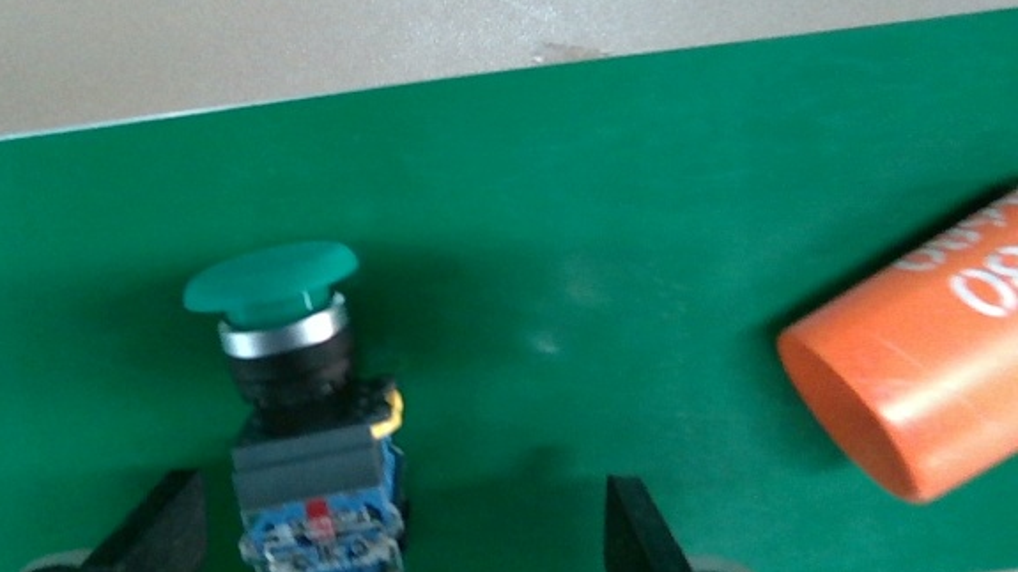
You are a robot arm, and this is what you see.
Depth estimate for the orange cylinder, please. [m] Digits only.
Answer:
0.150
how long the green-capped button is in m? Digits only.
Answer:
0.041
